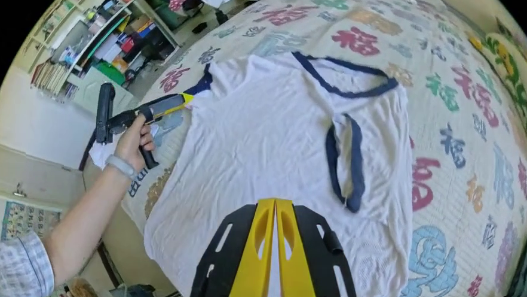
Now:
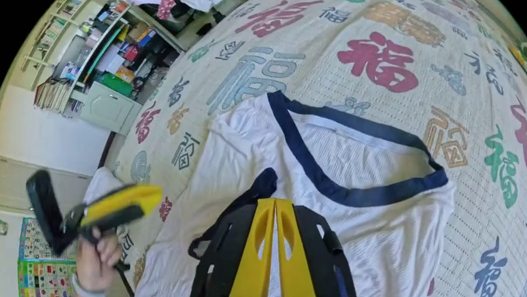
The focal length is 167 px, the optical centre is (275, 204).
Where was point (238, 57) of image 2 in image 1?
[263, 36]
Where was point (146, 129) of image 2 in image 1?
[174, 82]
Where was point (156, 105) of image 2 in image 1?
[184, 65]
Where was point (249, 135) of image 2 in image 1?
[280, 72]
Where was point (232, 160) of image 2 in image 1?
[269, 84]
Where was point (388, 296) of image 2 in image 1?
[386, 147]
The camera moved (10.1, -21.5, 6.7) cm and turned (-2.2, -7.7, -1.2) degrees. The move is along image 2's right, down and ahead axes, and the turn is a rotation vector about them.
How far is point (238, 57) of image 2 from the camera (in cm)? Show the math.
In image 1: (263, 36)
Lens distortion: too large to triangulate
Depth ≈ 27.6 cm
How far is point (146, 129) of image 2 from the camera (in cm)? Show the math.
In image 1: (174, 82)
Lens distortion: too large to triangulate
Depth ≈ 37.5 cm
